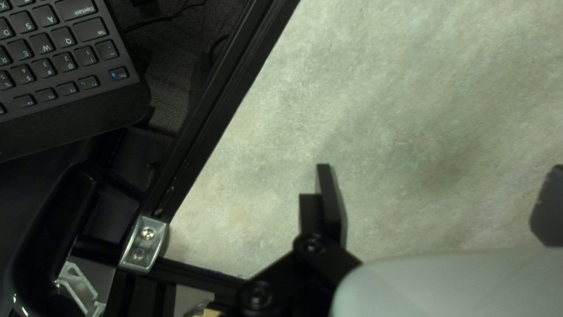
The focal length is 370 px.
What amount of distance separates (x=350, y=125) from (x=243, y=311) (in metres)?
0.16

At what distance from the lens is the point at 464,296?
7.0cm

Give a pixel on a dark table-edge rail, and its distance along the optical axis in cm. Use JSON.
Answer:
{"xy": [224, 97], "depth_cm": 20.4}

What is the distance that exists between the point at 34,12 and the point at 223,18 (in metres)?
0.77

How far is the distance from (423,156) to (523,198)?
4.32 inches

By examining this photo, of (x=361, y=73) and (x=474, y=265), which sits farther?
(x=361, y=73)

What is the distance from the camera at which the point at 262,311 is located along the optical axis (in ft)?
0.30

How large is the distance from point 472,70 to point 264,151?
0.14 m

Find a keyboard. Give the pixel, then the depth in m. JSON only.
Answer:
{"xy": [31, 46], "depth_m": 0.317}

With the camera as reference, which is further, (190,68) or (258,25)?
(190,68)

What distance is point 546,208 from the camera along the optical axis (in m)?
0.14

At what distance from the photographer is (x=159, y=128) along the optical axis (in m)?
1.17

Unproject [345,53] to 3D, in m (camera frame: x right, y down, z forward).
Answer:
(0.035, -0.058, 0.202)

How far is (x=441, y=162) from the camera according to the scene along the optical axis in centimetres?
25.6

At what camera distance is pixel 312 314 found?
0.11 meters

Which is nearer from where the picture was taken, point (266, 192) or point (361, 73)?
point (361, 73)

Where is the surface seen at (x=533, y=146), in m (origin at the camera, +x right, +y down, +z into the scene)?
(0.181, -0.009, 0.263)

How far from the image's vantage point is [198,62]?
1072 mm

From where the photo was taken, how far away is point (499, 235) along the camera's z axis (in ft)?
1.02
